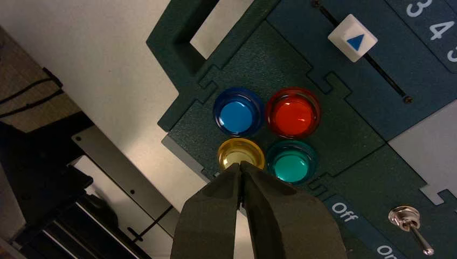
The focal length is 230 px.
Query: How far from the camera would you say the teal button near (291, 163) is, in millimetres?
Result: 145
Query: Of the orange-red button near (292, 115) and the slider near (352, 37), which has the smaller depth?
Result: slider
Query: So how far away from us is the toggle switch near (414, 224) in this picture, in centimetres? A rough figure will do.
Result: 14
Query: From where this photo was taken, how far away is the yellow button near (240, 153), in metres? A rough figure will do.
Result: 0.15
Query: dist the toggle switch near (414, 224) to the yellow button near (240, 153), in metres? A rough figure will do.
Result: 0.12
